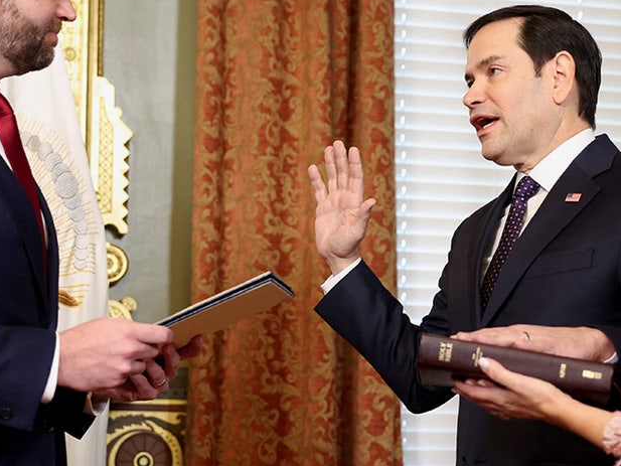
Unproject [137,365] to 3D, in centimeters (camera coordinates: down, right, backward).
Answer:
(24, -32, -218)

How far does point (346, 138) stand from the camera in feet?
15.3

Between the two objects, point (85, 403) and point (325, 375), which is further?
point (325, 375)

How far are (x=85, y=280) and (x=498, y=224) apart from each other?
1.51 meters

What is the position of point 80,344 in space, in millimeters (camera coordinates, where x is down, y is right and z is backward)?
(203, -419, -2155)

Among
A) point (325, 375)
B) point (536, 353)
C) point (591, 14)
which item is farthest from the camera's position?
point (591, 14)

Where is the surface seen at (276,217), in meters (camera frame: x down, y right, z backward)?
(-0.06, -0.13, -4.48)

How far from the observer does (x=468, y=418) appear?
2907mm

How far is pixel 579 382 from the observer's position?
210 centimetres

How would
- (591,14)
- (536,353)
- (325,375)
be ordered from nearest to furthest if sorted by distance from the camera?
(536,353)
(325,375)
(591,14)

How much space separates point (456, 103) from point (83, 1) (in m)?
1.60

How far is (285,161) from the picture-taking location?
14.9 feet

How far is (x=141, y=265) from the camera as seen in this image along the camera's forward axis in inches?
177

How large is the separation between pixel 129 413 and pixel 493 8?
2290mm

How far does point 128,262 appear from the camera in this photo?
14.6ft

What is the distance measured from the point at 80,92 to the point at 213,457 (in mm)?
1454

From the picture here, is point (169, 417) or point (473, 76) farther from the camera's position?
point (169, 417)

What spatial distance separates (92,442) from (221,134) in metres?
1.30

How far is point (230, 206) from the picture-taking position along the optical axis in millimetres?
4433

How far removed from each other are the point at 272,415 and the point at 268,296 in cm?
205

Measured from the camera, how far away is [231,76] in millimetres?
4506

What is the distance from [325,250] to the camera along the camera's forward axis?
121 inches

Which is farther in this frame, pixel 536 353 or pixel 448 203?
pixel 448 203
